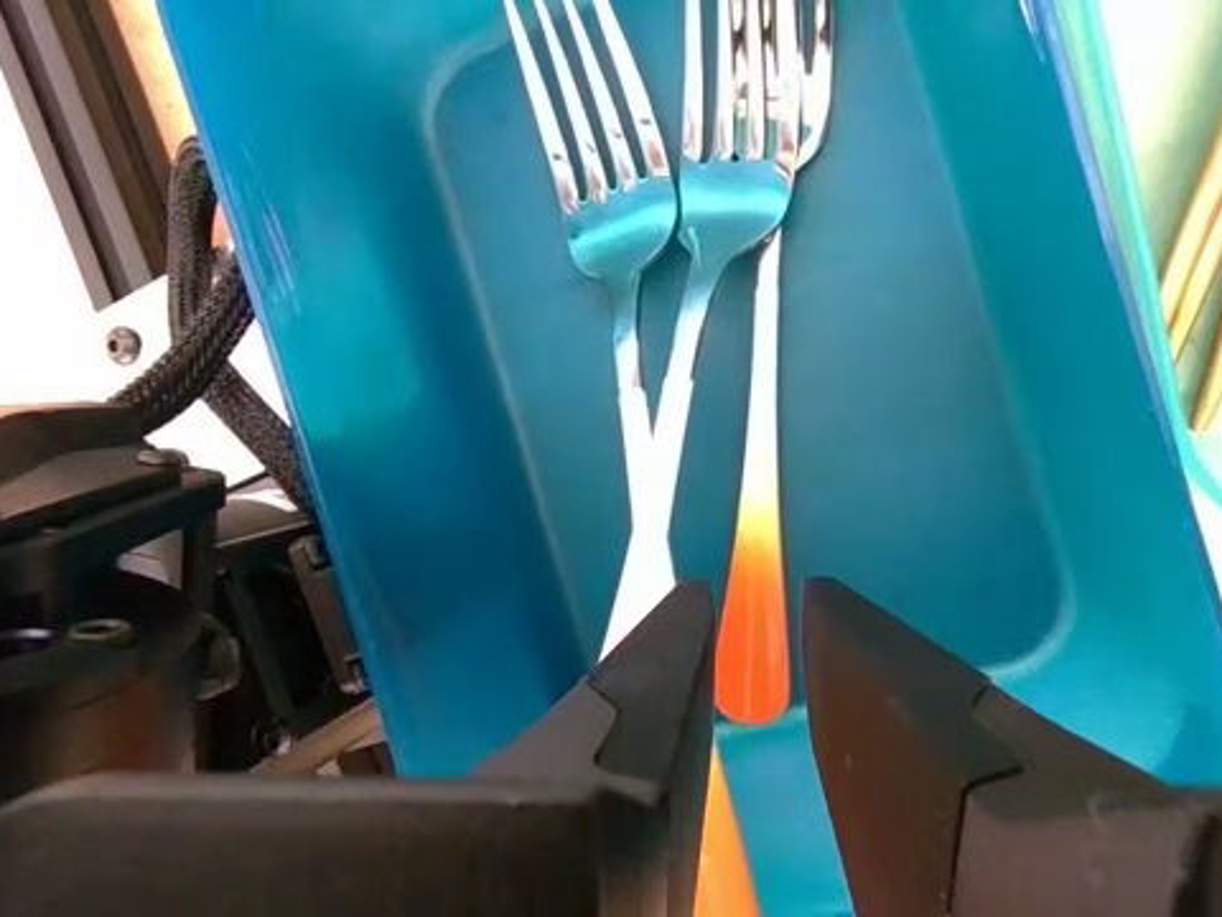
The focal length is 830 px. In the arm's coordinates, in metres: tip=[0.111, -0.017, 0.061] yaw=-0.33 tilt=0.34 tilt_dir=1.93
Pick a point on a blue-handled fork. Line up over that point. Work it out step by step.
Blue-handled fork: pixel (622, 240)
Going straight down, the gripper lands at: (798, 522)
Error right in the image ≈ -0.038 m
Error up in the image ≈ 0.061 m
Image right, in the arm's axes = (cos(yaw), sin(yaw)) = (cos(-0.33), sin(-0.33)) = (0.946, -0.324)
Image up, in the arm's axes = (-sin(yaw), cos(yaw)) = (0.324, 0.946)
Move = error right × image right + error up × image up = -0.038 × (0.946, -0.324) + 0.061 × (0.324, 0.946) = (-0.016, 0.070) m
Goal = tip + move = (0.111, -0.017) + (-0.016, 0.070) = (0.095, 0.053) m
Length of the move = √((-0.016)² + 0.070²) = 0.072 m
Lined up to begin with (within 0.02 m)? 0.072 ≥ 0.02, so no
